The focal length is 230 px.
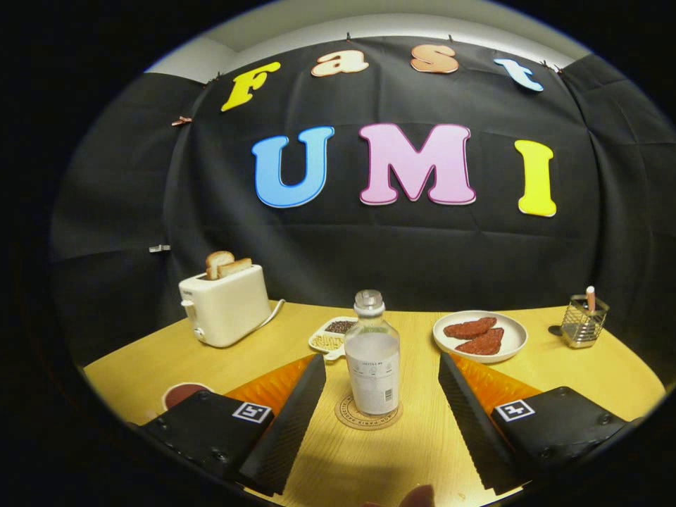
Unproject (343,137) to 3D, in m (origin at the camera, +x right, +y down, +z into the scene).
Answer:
(0.000, -0.422, 0.654)

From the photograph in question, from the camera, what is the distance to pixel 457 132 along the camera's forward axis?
1.792ft

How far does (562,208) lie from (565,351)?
550 millimetres

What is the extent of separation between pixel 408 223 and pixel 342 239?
205 millimetres

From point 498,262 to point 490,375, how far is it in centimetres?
63.0

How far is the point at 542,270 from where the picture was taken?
1.725ft

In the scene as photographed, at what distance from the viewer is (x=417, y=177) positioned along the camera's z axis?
1.991 ft

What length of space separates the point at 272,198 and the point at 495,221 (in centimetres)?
71.9

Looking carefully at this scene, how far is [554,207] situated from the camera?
1.582 feet

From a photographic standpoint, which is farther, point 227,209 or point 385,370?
point 227,209

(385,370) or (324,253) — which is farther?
(324,253)

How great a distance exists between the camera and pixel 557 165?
0.449 m

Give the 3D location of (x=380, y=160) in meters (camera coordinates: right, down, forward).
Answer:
(0.114, -0.318, 0.631)

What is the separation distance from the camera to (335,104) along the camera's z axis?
0.646 meters

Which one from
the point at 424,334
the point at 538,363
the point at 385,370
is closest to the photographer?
the point at 385,370

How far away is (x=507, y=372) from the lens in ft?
0.843

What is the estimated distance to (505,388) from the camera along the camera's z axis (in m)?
0.069

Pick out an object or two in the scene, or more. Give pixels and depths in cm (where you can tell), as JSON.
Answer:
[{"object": "round coaster", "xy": [367, 413], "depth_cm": 21.1}, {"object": "wooden table", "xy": [564, 379]}, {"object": "white plate", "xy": [514, 336], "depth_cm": 33.9}, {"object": "cup", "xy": [181, 394]}, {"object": "clear bottle", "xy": [371, 351]}, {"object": "toaster", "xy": [226, 304], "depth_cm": 44.2}]
